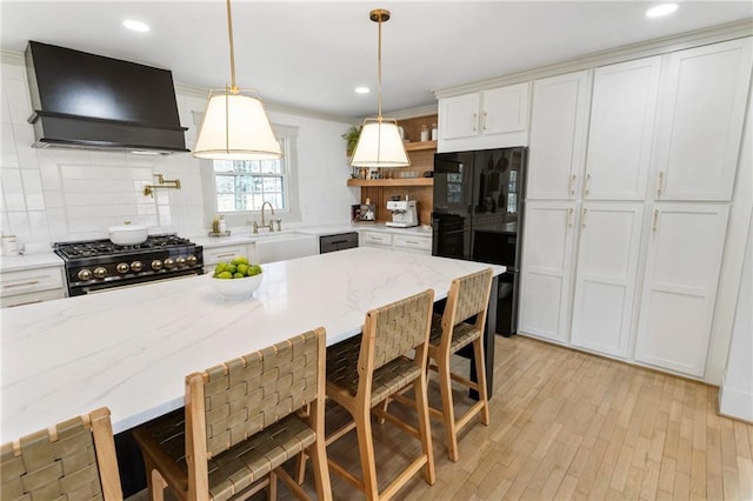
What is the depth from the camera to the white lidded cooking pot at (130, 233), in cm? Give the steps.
Opposite edges: (108, 235), (148, 233)
True span across the view ≈ 31.5 cm
Apparent span = sqrt((148 - 108)^2 + (235 - 233)^2) = 40 px
Focal length ≈ 360 px
Depth = focal length * true span / apparent span = 360 * 31.5 / 40 = 283.5 cm
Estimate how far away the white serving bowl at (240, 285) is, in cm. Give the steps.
Opposite edges: (212, 285), (262, 281)
True span across the view ≈ 21.8 cm
Apparent span = sqrt((262 - 212)^2 + (285 - 281)^2) = 50 px
Depth = focal length * true span / apparent span = 360 * 21.8 / 50 = 157.0 cm
